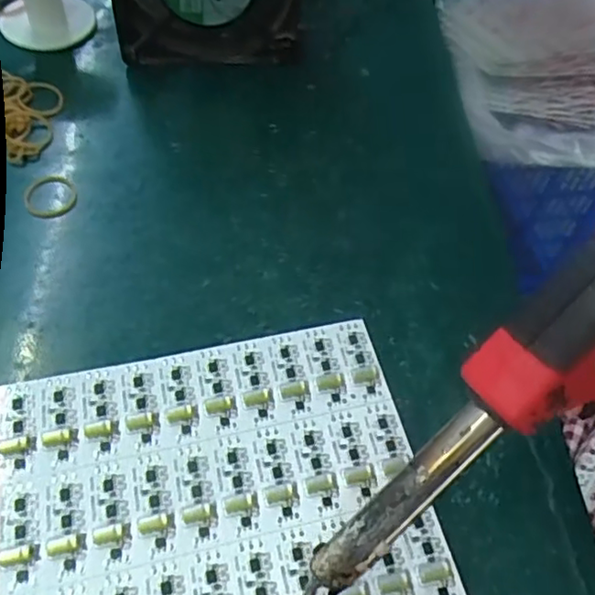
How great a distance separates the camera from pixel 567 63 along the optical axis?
972 millimetres

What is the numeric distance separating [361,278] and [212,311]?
8.5 cm

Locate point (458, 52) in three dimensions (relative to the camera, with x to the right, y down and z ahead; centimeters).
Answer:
(23.4, -35.7, 90.9)

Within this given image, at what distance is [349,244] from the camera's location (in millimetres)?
362

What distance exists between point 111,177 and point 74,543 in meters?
0.213

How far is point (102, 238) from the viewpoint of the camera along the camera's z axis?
348mm

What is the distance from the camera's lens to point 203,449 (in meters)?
0.283

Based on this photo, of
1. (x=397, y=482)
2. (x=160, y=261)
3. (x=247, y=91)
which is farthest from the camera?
(x=247, y=91)

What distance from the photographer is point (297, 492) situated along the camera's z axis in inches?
10.85

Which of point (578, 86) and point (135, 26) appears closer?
point (135, 26)

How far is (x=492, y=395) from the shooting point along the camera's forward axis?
20.6 cm

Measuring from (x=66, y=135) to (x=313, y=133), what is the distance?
0.510ft

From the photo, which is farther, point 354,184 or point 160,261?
point 354,184

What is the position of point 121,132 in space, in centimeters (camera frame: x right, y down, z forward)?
(-11.4, -10.7, 40.5)

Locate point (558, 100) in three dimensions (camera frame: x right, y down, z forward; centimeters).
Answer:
(38.0, -28.7, 90.8)

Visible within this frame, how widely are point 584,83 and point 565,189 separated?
165 millimetres

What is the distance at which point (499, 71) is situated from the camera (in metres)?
0.927

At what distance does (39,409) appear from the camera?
28.6 centimetres

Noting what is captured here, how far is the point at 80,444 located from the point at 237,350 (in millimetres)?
84

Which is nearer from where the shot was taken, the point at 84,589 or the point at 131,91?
the point at 84,589

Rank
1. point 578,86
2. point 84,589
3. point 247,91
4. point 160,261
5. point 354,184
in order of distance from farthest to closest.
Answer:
1. point 578,86
2. point 247,91
3. point 354,184
4. point 160,261
5. point 84,589

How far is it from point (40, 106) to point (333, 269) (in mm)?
223

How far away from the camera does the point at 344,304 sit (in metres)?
0.336
